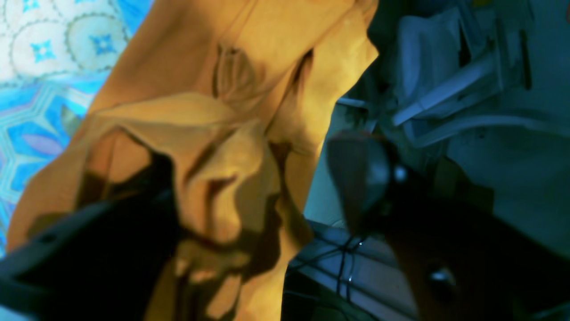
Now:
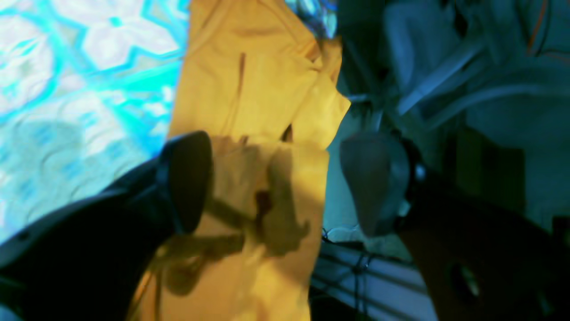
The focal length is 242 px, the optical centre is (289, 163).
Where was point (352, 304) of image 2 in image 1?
[333, 287]
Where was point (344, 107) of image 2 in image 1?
[370, 56]
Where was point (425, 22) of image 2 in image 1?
[436, 41]
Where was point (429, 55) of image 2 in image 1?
[435, 73]
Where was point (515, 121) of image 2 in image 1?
[491, 161]
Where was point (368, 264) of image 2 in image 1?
[360, 243]
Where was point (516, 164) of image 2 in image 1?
[484, 202]
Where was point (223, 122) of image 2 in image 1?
[231, 14]
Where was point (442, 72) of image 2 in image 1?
[446, 89]
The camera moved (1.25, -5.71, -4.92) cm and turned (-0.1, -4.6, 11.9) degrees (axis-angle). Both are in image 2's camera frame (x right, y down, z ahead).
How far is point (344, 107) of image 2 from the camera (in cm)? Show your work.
In image 1: (370, 56)
Lens distortion: small
Corrected for the turn = (370, 56) rotated by (0.1, 4.6, -11.9) degrees = (367, 36)
Shift in y = 36 - 107 = -71 px
Pixels from centre = 36 - 163 = -127 px
Depth = (focal length * move down - pixels from centre * move ahead) / shift = (242 * (-5.71) - (-127) * (-4.92)) / (-71) = (-1381.82 - 624.84) / (-71) = -2006.66 / (-71) = 28.3 cm
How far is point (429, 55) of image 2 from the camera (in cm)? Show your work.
In image 1: (435, 73)
Lens distortion: small
Corrected for the turn = (435, 73) rotated by (0.1, 4.6, -11.9) degrees = (439, 36)
Shift in y = 36 - 55 = -19 px
Pixels from centre = 36 - 163 = -127 px
Depth = (focal length * move down - pixels from centre * move ahead) / shift = (242 * (-5.71) - (-127) * (-4.92)) / (-19) = (-1381.82 - 624.84) / (-19) = -2006.66 / (-19) = 105.6 cm
